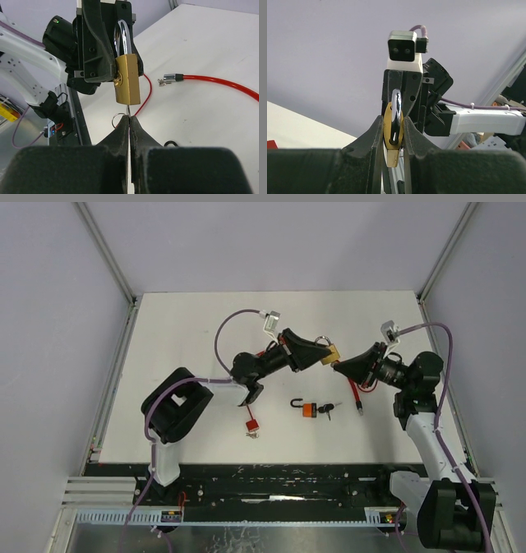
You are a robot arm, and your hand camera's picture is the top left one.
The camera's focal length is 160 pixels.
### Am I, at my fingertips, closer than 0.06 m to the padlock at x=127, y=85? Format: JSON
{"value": true}

